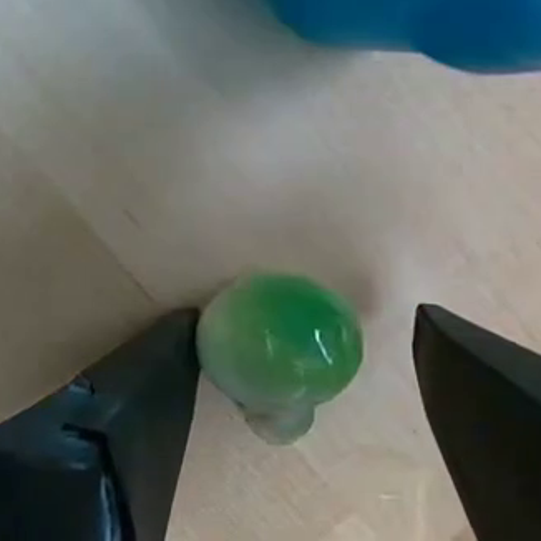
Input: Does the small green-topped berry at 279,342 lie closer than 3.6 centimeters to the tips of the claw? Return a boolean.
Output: true
